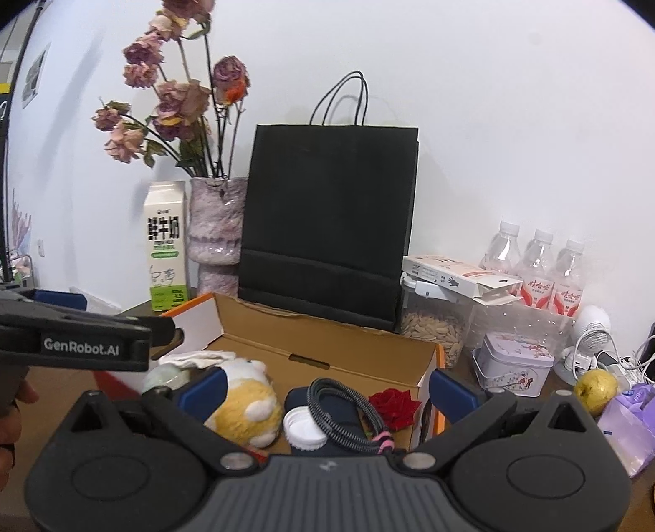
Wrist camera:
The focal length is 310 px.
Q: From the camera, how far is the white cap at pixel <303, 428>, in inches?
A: 9.0 in.
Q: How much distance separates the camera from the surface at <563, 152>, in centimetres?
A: 38.6 cm.
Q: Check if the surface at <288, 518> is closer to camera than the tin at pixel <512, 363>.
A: Yep.
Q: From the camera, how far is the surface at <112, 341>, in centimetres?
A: 10.4 cm.
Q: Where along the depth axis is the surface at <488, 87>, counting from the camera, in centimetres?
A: 41.0 cm.
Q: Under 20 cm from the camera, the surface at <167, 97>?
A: Nope.
